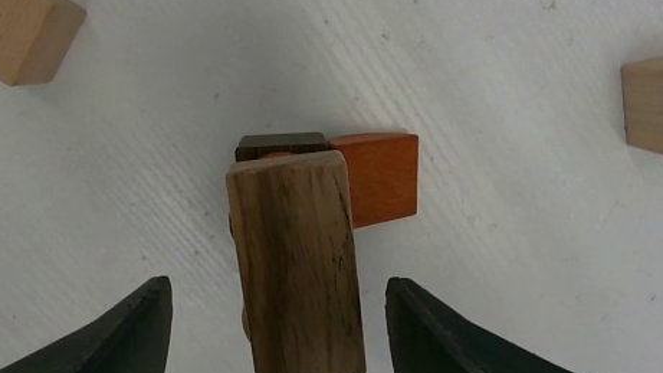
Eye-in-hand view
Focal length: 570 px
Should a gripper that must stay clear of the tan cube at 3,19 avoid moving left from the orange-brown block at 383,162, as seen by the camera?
yes
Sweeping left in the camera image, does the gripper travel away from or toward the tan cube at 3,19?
toward
